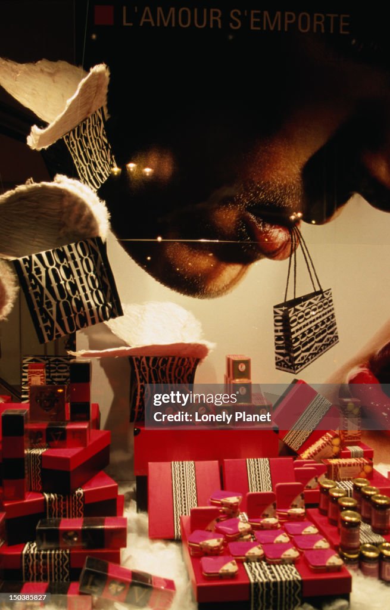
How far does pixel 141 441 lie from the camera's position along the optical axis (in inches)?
84.3

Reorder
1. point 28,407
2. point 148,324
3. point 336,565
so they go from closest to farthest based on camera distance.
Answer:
point 336,565 → point 28,407 → point 148,324

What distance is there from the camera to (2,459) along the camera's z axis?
1709 millimetres

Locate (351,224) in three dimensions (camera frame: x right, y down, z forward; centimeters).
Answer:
(84, -43, 255)

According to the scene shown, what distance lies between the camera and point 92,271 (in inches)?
80.0

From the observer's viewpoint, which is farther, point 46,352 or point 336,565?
point 46,352

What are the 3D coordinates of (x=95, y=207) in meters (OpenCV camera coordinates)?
(-0.41, -0.41, 1.99)

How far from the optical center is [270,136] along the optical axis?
7.99ft

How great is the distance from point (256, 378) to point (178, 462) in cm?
64

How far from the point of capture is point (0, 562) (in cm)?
163

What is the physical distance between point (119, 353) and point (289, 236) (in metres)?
1.06

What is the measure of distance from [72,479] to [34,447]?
19cm

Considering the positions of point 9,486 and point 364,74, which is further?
point 364,74

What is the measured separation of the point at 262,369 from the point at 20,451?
1.28 metres

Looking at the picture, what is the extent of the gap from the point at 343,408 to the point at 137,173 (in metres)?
1.57

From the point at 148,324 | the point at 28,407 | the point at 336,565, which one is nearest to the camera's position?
the point at 336,565

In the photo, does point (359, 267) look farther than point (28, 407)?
Yes

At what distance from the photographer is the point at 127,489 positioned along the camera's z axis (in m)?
2.37

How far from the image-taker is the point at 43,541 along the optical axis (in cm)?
165

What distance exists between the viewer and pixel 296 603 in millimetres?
1524

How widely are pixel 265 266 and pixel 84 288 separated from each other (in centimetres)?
96

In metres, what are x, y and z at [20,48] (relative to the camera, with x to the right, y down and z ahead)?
(-0.81, -1.18, 2.21)

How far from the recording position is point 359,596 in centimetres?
159
